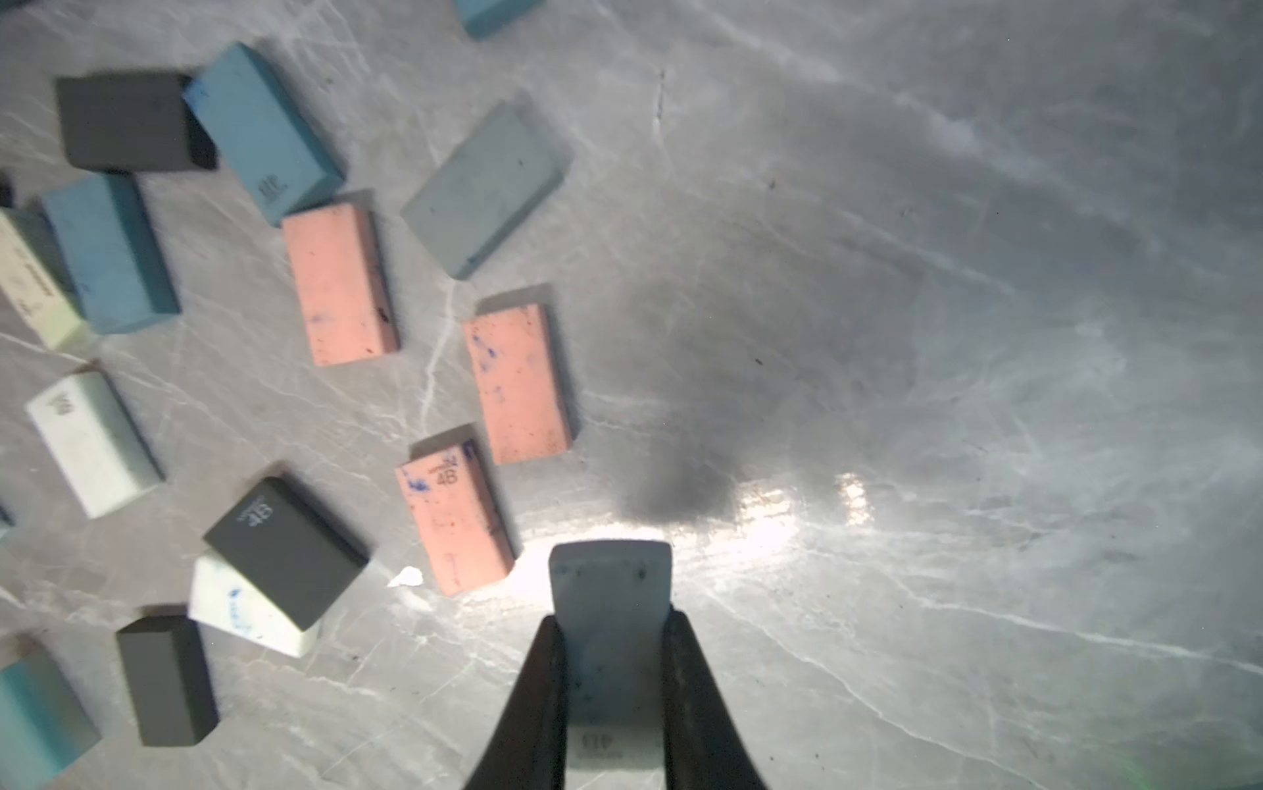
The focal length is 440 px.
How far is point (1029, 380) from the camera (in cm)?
13.0
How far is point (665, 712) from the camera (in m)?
0.08
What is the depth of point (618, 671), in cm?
8.7
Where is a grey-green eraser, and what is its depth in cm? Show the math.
Location: (502, 171)
Opposite edges: (426, 247), (539, 133)
Size in the image = sqrt((539 - 426)^2 + (247 - 133)^2) = 161 px
Real size: about 4.6 cm
Depth = focal length * real size / size in the image = 440 * 4.6 / 161 = 12.6 cm
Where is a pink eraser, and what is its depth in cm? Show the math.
Location: (331, 242)
Opposite edges: (298, 294), (380, 275)
Size in the image = sqrt((380 - 298)^2 + (294 - 275)^2) = 84 px
Real size: about 2.6 cm
Depth = focal length * real size / size in the image = 440 * 2.6 / 84 = 13.6 cm
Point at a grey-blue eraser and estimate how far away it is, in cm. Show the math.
Location: (273, 152)
Opposite edges: (225, 159), (297, 110)
Size in the image = sqrt((297 - 225)^2 + (159 - 110)^2) = 87 px
Real size: about 2.7 cm
Depth = focal length * real size / size in the image = 440 * 2.7 / 87 = 13.7 cm
